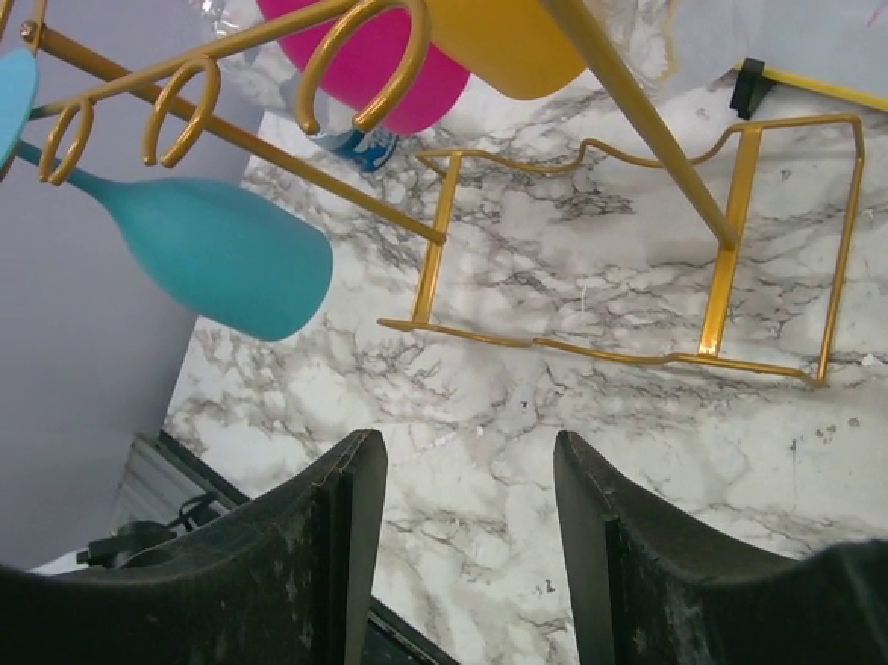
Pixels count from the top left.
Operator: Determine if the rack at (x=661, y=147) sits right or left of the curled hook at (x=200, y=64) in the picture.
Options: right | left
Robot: right
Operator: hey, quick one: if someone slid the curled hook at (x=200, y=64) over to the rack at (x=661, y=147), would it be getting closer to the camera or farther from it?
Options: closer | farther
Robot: farther
